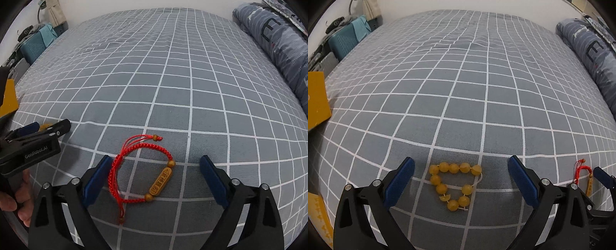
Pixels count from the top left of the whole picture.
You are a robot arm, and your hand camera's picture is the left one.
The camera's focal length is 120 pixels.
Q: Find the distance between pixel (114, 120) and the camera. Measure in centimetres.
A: 14.1 cm
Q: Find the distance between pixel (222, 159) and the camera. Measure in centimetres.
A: 11.0 cm
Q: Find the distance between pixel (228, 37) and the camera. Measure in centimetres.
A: 35.0 cm
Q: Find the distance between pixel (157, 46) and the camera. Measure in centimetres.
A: 27.0 cm
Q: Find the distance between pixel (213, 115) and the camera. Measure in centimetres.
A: 14.2 cm
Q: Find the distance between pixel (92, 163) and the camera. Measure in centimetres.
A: 11.1 cm
